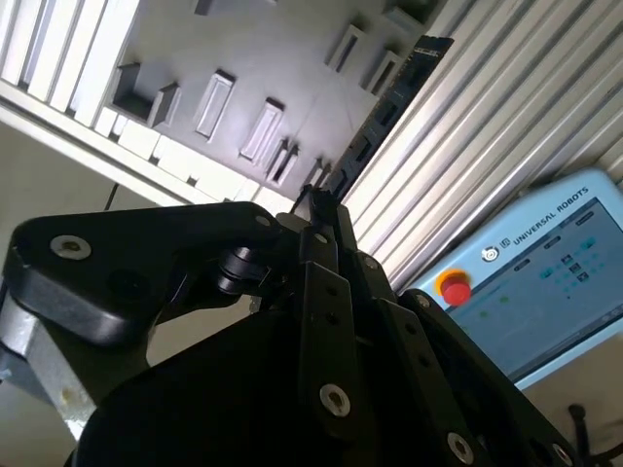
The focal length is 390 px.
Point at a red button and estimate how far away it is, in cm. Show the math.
Position in the image: (455, 287)
Endpoints: (451, 276), (460, 304)
Span in the image = sqrt((460 - 451)^2 + (304 - 276)^2) = 29 px
True span: about 3.0 cm
Depth = focal length * true span / span in the image = 390 * 3.0 / 29 = 40.3 cm
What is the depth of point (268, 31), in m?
0.309
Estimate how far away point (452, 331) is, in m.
0.106
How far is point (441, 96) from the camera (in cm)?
34.4
